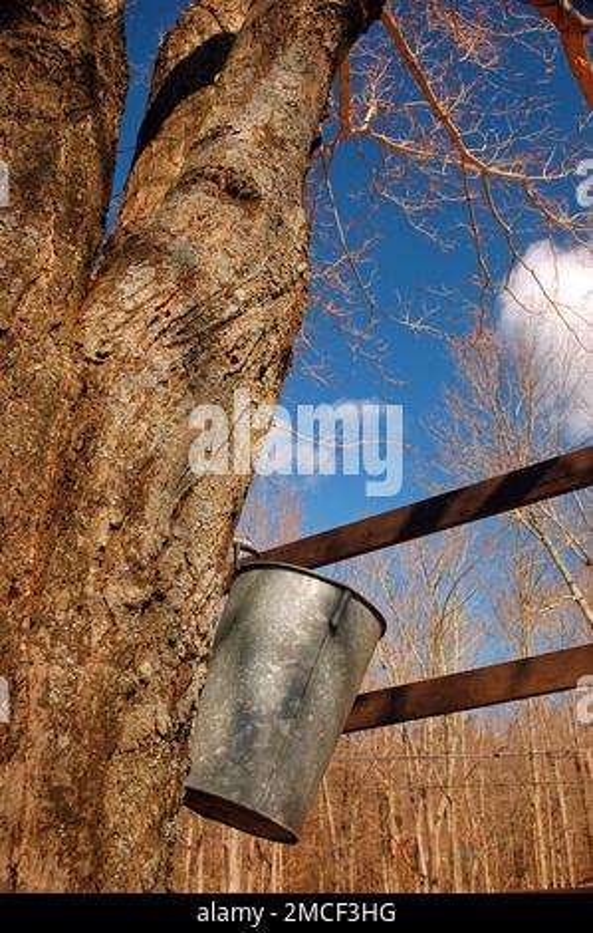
### The point at 199,282 and the metal bucket rim at 316,576: how much farther off is the second one, in feet?
1.7 ft

### From this vantage point, how far off is the point at 102,330, in feet?
4.4 ft

### How far does the point at 46,86 lie from the point of view of this shot, in feet?
4.7 ft

